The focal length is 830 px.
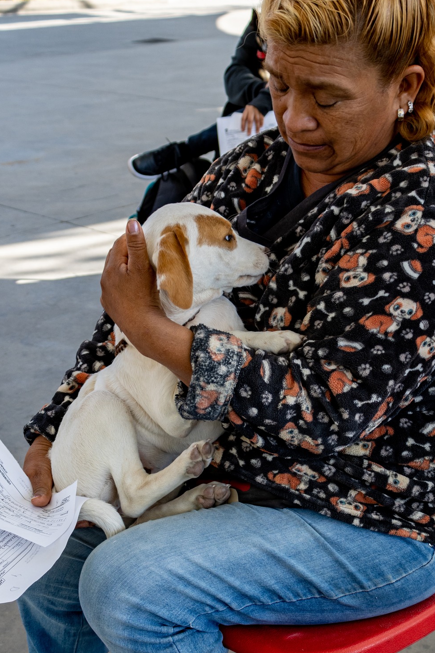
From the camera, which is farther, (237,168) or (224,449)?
(237,168)

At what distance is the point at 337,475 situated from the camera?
1478mm

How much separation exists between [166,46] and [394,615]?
14.0 meters

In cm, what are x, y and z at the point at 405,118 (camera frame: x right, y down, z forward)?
(36, -40, 162)

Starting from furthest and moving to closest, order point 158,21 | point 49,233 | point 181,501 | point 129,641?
point 158,21, point 49,233, point 181,501, point 129,641

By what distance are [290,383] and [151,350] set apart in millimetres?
275

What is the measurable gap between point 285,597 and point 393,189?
2.46ft

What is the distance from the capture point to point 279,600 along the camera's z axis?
1.44 metres

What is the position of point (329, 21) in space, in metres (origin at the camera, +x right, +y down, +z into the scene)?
(0.20, -0.53, 1.46)

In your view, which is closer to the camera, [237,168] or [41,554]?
[41,554]

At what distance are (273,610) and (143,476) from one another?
0.47 meters

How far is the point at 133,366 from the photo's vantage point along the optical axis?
1.82 m

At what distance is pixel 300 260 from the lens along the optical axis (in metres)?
1.63

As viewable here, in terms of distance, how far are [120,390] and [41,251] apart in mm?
3540

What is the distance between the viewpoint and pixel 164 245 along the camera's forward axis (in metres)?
1.70

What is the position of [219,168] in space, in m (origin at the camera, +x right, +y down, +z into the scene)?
(0.01, -0.39, 2.07)

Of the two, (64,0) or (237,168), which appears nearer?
(237,168)

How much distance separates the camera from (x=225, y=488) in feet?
5.28

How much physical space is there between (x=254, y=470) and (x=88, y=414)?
447mm

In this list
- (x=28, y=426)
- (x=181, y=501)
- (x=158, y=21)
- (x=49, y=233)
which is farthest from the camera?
(x=158, y=21)

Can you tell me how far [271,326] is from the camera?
1712mm

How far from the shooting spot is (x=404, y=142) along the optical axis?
1624 mm

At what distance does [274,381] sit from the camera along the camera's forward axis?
1.40 metres
